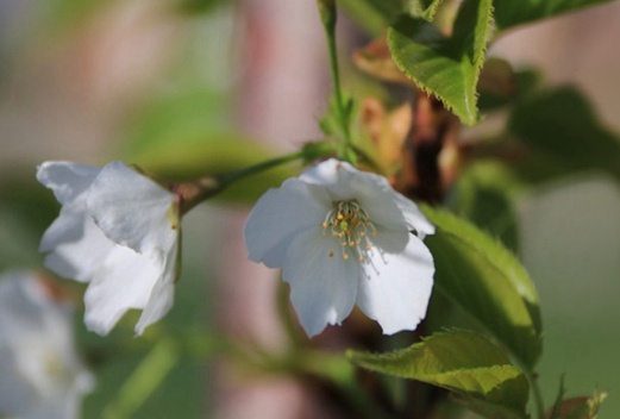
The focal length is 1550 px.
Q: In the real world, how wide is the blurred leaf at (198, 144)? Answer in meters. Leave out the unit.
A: 0.021
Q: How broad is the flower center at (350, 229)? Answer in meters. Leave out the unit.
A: 0.011
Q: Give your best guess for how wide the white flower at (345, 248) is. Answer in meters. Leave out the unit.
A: 0.032
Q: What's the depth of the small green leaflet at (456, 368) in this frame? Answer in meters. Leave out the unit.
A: 0.241
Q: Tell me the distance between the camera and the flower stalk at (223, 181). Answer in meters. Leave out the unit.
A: 0.266
